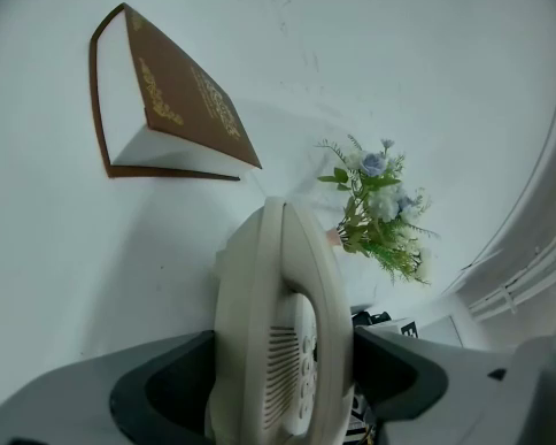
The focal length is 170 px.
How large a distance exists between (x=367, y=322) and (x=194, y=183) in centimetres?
150.8

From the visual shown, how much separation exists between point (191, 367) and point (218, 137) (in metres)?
0.177

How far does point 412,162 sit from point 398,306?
70.15 inches

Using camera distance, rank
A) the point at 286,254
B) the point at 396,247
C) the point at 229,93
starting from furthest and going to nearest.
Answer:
the point at 396,247 → the point at 229,93 → the point at 286,254

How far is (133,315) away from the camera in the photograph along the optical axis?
7.1 centimetres

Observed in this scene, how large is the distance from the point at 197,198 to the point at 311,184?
12.37 inches

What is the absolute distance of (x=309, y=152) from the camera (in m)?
0.369

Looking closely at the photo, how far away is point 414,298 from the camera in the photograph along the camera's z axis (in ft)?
4.639

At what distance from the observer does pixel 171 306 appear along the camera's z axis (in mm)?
97

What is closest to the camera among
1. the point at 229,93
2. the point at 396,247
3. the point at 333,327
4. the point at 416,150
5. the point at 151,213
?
the point at 333,327

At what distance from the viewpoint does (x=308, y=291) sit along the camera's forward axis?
7.4 cm

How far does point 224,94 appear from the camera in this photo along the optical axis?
0.247 meters

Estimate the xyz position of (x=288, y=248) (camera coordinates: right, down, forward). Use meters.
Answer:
(0.005, 0.013, 0.086)

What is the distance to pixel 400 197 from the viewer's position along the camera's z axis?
27.7 cm

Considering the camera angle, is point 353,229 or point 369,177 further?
point 353,229

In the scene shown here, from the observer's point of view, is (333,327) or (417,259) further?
(417,259)

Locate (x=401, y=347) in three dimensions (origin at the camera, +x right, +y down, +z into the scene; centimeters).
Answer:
(4.6, 4.6, 4.6)

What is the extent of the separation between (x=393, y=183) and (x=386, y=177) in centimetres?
1.7

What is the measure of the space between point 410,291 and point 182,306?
5.642 feet

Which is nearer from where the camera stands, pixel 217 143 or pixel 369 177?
pixel 217 143

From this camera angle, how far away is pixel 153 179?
0.403ft

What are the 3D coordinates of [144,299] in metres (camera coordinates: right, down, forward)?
(-0.079, 0.043, 0.082)

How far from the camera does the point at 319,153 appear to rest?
1.221 feet
